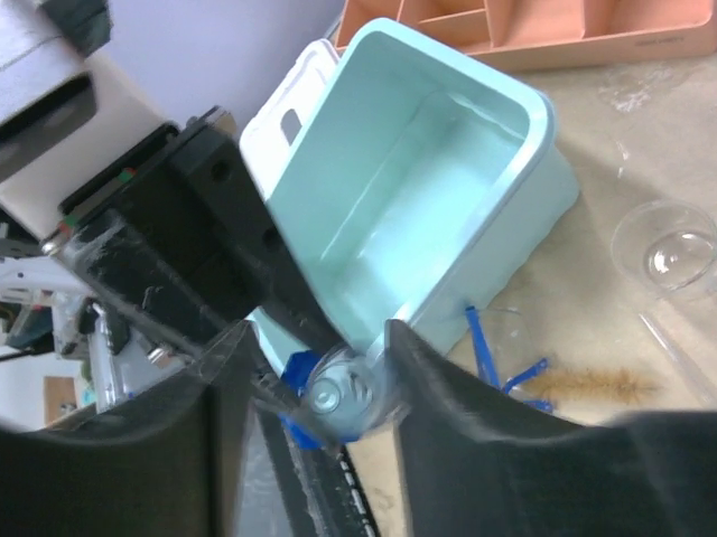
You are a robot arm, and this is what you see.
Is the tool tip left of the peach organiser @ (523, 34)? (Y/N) Y
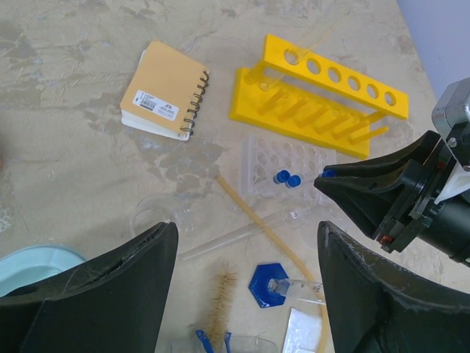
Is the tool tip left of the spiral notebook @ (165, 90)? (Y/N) N
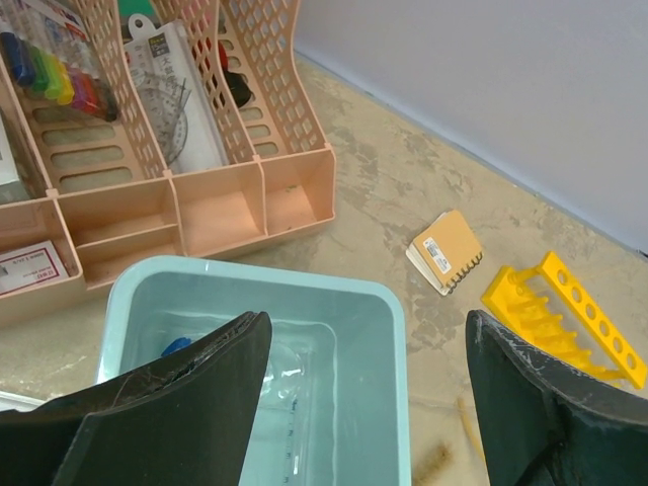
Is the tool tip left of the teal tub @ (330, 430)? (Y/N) N
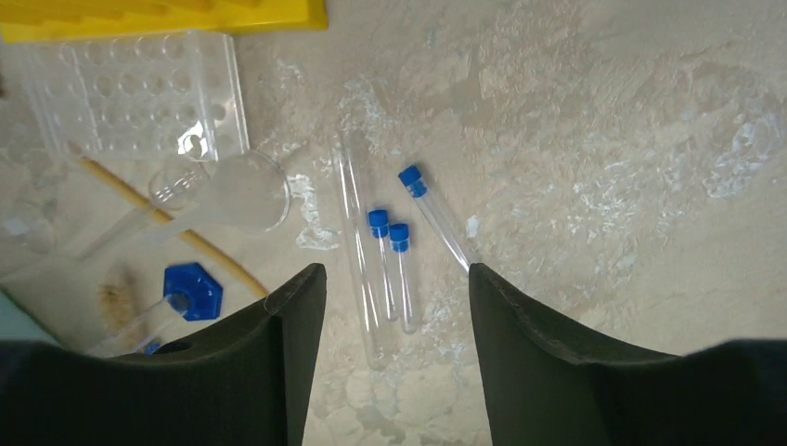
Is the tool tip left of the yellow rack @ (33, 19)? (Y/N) N
